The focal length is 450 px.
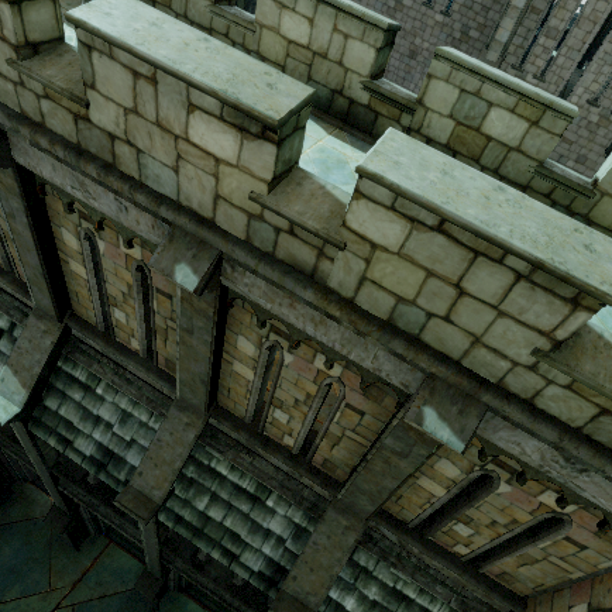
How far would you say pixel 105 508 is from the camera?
11.1 metres

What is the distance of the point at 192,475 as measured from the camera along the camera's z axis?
8798 mm

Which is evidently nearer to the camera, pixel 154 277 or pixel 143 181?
pixel 143 181

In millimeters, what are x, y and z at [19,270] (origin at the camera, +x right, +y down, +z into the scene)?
(-5219, -686, 8793)

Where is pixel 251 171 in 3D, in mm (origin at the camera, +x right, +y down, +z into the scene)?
(-483, -1253, 4190)

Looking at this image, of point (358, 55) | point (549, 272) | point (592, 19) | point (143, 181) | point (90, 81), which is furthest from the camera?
point (592, 19)

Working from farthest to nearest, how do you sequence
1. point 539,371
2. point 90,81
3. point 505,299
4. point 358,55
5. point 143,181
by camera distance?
point 358,55, point 143,181, point 90,81, point 539,371, point 505,299

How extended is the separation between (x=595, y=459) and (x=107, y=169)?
573 centimetres

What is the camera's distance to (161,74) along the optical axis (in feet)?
13.3

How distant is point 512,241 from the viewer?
3285mm

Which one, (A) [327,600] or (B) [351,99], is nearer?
(B) [351,99]

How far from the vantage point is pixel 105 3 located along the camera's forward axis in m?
4.27

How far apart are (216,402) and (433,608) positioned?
5157 mm

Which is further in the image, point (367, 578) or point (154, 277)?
point (367, 578)

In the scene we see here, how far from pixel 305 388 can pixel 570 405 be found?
344cm

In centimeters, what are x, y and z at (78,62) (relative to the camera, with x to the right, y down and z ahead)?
(-242, -263, 501)

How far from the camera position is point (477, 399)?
14.2 feet

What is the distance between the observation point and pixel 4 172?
20.9 feet

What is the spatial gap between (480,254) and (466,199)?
1.49 ft

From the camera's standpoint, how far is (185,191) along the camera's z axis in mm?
4814

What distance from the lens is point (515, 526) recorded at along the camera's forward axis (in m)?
5.91

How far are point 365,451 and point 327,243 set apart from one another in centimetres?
374

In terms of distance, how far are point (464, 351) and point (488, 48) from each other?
17.9 metres
